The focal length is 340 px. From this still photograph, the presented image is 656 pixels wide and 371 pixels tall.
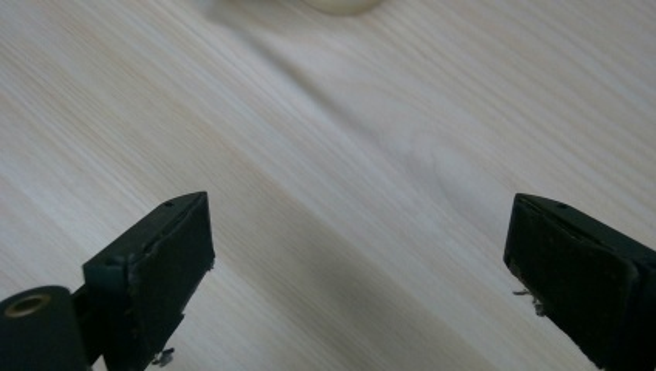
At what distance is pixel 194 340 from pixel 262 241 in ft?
0.172

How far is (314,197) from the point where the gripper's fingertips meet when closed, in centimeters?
5.8

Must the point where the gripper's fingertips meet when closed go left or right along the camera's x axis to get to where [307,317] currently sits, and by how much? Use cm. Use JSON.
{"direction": "left", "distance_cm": 1.8}

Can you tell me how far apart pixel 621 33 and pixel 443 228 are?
0.570 ft

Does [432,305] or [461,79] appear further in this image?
[461,79]

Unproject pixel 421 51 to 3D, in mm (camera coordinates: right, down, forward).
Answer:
(54, -77, 193)

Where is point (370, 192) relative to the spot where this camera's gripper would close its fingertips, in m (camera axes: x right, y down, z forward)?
(0.013, -0.003, 0.059)

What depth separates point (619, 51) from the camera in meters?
0.205

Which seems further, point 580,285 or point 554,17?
point 554,17

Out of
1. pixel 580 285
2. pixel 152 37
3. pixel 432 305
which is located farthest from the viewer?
pixel 152 37

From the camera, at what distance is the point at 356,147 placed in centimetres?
17.6

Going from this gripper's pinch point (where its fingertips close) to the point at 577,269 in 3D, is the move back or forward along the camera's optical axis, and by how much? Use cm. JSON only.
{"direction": "back", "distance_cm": 4.5}

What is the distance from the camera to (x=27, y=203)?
0.157m

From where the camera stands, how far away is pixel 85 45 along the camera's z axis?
0.582ft

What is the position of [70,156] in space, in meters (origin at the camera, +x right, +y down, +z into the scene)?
(-0.126, -0.014, 0.163)

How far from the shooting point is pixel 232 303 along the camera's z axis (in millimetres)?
154

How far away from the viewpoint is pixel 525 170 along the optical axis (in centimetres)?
18.2

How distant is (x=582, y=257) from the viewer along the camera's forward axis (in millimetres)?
67

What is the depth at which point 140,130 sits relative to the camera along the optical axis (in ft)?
0.554

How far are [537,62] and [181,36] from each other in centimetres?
20.5

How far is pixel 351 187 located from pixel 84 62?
0.155 metres

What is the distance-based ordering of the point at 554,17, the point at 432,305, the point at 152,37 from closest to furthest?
the point at 432,305 < the point at 152,37 < the point at 554,17

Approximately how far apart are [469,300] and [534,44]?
0.513ft

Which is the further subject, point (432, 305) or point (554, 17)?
point (554, 17)

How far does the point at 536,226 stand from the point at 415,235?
0.091m

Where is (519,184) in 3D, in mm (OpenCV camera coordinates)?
(103, 0, 180)

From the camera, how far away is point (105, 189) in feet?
0.528
